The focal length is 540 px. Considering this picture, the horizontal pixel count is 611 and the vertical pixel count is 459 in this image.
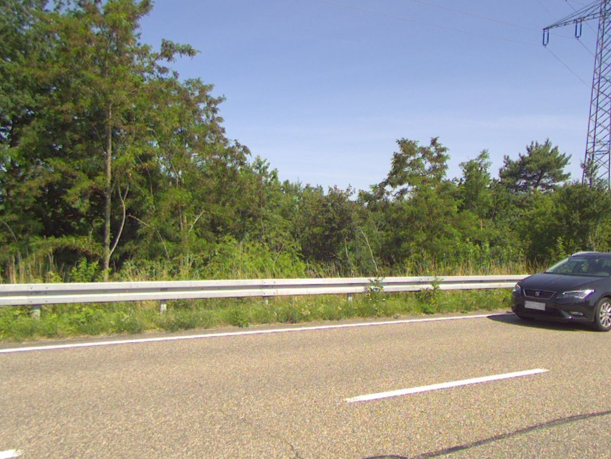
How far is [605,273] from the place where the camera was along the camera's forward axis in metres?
10.9

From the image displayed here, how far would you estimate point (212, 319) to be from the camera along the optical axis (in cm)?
918

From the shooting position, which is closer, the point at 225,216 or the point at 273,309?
the point at 273,309

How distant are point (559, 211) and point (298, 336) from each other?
2569 centimetres

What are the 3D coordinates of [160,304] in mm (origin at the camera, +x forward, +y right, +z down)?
(9073, -2482, 1234)

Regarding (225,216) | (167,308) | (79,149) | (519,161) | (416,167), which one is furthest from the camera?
(519,161)

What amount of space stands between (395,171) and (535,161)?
34121 mm

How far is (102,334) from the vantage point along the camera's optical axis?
7.83 metres

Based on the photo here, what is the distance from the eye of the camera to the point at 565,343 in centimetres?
822

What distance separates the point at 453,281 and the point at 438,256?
29.5 feet

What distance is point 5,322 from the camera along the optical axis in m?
7.59

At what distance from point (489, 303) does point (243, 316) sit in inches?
248

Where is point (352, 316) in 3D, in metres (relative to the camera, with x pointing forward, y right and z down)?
(10.29, 0.89, 1.60)

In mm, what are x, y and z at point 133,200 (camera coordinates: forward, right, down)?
(21506, -6958, -1108)

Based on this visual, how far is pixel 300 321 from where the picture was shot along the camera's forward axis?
31.0 ft

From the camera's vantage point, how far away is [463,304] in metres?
12.4

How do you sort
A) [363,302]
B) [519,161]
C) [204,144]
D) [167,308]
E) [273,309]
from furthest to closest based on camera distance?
[519,161] > [204,144] > [363,302] > [273,309] > [167,308]

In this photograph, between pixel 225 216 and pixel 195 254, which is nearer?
pixel 195 254

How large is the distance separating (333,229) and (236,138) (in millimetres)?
5255

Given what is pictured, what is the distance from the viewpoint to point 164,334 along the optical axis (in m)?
7.99

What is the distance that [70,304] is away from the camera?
853cm

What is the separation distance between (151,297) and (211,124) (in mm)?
12081
